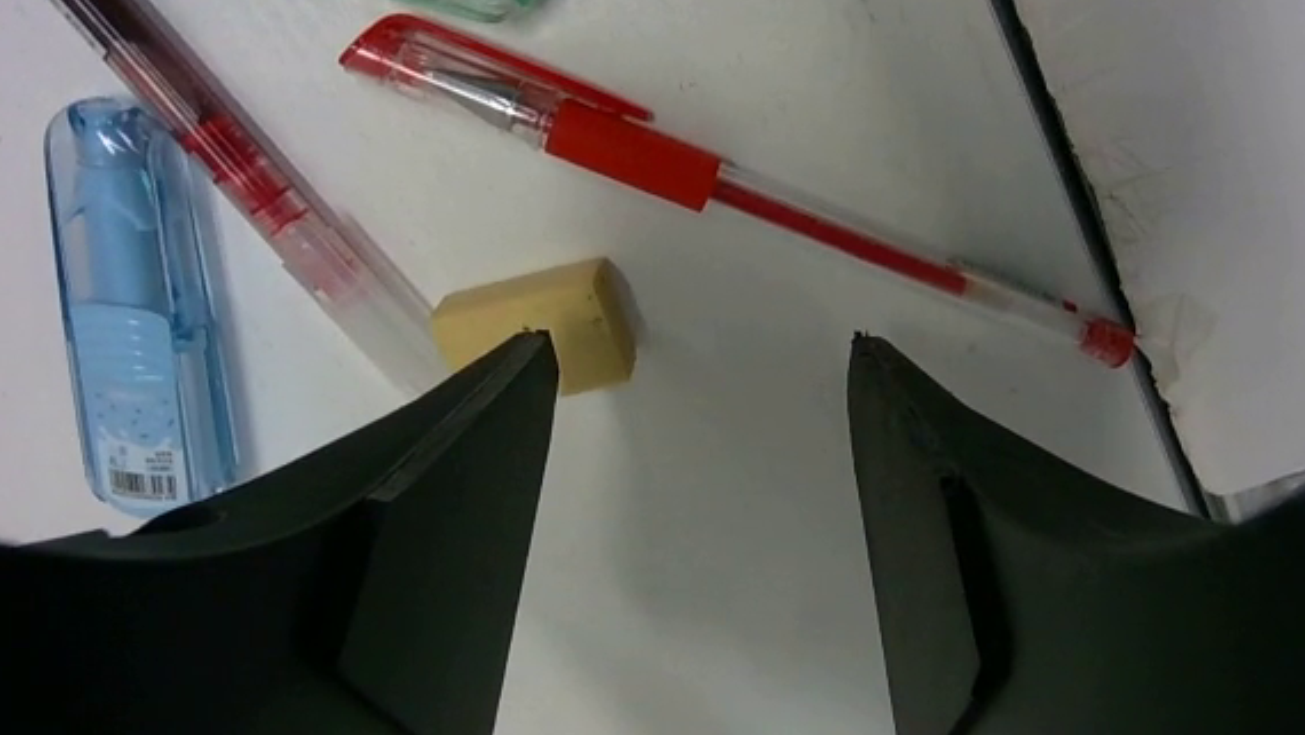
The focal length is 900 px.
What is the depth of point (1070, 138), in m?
0.15
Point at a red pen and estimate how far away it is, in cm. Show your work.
Position in the image: (559, 113)
Endpoints: (365, 33), (1131, 354)
Size in the image = sqrt((1131 - 365)^2 + (354 - 33)^2) = 831 px
True size ≈ 14.9 cm
Distance = focal length * true size / size in the image = 900 * 14.9 / 831 = 16.1 cm
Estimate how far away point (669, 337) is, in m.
0.17
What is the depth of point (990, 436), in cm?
9.8
